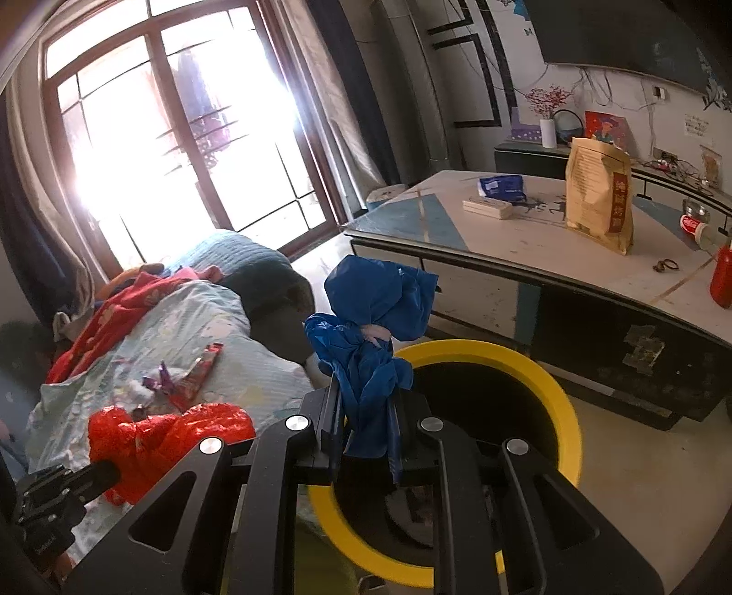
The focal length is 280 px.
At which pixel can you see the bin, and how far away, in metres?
[567,421], 0.199 metres

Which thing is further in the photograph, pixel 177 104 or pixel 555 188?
pixel 177 104

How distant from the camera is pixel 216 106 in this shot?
1.333m

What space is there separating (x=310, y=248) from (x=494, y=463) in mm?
2153

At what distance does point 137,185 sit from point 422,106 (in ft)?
6.715

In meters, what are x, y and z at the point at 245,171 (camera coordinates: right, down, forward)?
(-0.812, -0.882, 1.661)

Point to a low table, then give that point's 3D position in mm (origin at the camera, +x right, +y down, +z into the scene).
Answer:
(526,243), at (390, -136, 584)

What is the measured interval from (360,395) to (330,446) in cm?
3.2

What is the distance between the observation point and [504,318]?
67.1 centimetres

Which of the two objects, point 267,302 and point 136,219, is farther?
point 136,219

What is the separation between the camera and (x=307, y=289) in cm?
94.8

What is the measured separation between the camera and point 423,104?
1698mm

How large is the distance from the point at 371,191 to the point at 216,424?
2.008 m

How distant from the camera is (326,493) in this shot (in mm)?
215

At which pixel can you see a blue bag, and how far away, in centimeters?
[373, 316], 11.7 centimeters

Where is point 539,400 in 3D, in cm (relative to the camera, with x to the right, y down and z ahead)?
(18.6, 10.7, 24.3)

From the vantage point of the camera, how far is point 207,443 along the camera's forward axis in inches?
2.51

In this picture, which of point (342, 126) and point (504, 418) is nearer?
point (504, 418)

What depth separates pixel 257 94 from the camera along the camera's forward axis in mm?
1466

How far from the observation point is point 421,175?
211.2 centimetres
